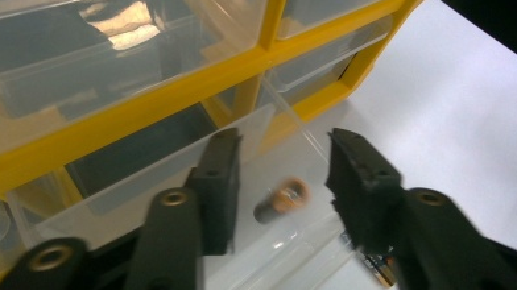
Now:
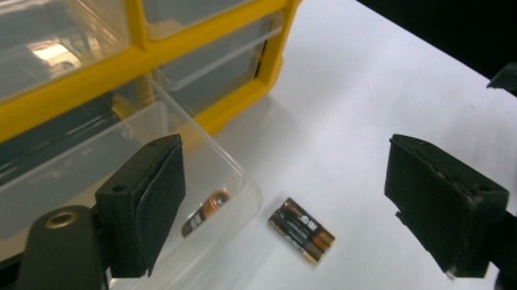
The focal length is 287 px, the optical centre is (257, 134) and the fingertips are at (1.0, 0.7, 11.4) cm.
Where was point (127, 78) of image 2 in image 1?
[243, 78]
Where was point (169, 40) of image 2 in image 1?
[291, 40]
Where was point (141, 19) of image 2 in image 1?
[278, 17]
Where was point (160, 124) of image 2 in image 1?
[262, 124]
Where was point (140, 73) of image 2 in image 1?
[256, 73]
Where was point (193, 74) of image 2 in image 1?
[301, 77]
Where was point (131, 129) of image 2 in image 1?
[240, 129]
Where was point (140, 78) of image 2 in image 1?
[253, 79]
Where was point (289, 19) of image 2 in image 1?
[399, 23]
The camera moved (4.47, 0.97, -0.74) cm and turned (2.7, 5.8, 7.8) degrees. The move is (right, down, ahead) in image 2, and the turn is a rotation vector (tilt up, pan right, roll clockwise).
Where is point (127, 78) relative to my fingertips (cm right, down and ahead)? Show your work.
Match in image 1: (243, 78)
Lens distortion: small
Corrected for the turn = (243, 78) rotated by (-2.7, -5.8, -7.8) degrees = (207, 96)
Parallax in x = 207 - 127 = 80 px
Pixels from centre = 207 - 257 = -50 px
Depth = (focal length × move right - pixels from centre × move ahead) / parallax = (287 × 4.47 - (-50) × (-0.74)) / 80 = (1282.89 - 37) / 80 = 1245.89 / 80 = 15.6 cm
Right of the camera = (x - centre x) × depth / focal length = (127 - 257) × 15.6 / 287 = -7.1 cm
Down from the camera = (y - centre y) × depth / focal length = (78 - 134) × 15.6 / 287 = -3.0 cm
From the fingertips = (right, down, depth) - fingertips = (-7.1, -3.0, 15.6) - (1.0, 0.7, 11.4) = (-8.1, -3.7, 4.2) cm
Between the fingers? no
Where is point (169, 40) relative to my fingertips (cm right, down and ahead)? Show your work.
Match in image 1: (291, 40)
Lens distortion: small
Corrected for the turn = (291, 40) rotated by (-2.7, -5.8, -7.8) degrees = (250, 53)
Parallax in x = 250 - 169 = 81 px
Pixels from centre = 250 - 257 = -7 px
Depth = (focal length × move right - pixels from centre × move ahead) / parallax = (287 × 4.47 - (-7) × (-0.74)) / 81 = (1282.89 - 5.18) / 81 = 1277.71 / 81 = 15.8 cm
Right of the camera = (x - centre x) × depth / focal length = (169 - 257) × 15.8 / 287 = -4.8 cm
Down from the camera = (y - centre y) × depth / focal length = (40 - 134) × 15.8 / 287 = -5.2 cm
From the fingertips = (right, down, depth) - fingertips = (-4.8, -5.2, 15.8) - (1.0, 0.7, 11.4) = (-5.8, -5.9, 4.4) cm
Between the fingers? no
